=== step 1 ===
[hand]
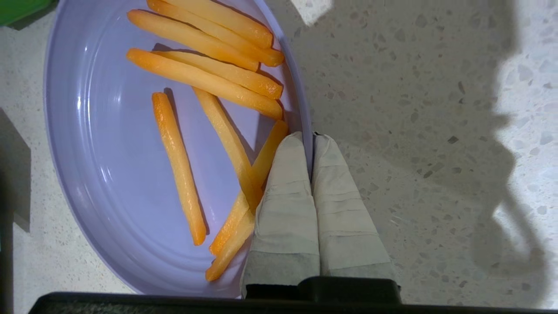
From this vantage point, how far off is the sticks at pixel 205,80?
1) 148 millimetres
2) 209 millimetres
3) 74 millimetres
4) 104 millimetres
1) 148 millimetres
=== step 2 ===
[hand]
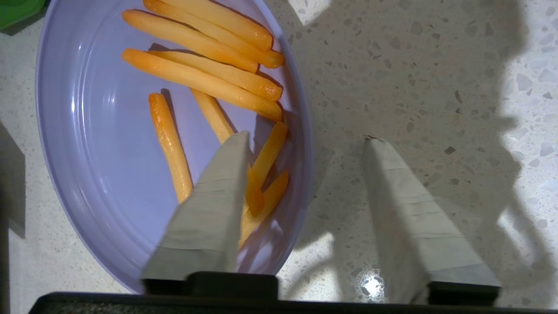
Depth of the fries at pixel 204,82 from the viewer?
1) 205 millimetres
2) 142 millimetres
2) 142 millimetres
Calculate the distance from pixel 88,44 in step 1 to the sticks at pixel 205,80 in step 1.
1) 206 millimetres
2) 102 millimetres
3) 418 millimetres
2) 102 millimetres
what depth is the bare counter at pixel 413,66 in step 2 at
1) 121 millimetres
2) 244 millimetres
1) 121 millimetres
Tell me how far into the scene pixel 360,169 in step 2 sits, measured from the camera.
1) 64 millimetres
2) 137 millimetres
2) 137 millimetres
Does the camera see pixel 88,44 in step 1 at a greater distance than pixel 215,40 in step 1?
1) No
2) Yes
2) Yes
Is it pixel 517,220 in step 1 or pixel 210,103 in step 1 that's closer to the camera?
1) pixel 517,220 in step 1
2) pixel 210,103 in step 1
1) pixel 517,220 in step 1
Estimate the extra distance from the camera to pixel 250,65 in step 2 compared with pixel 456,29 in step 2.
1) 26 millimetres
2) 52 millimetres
1) 26 millimetres
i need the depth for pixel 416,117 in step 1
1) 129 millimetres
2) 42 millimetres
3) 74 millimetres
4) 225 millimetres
1) 129 millimetres
